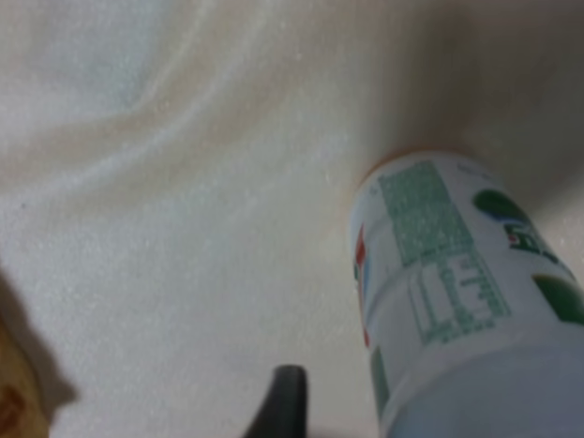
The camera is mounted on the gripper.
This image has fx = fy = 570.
* **the bottle @ 450,313 observed depth:** 11 cm
* **the surface at 397,42 depth:** 15 cm
* **far object the surface at 553,259 vs the surface at 385,71:** the surface at 385,71
* **depth at the surface at 293,140:** 17 cm
* **the surface at 76,145 distance from lens:** 17 cm
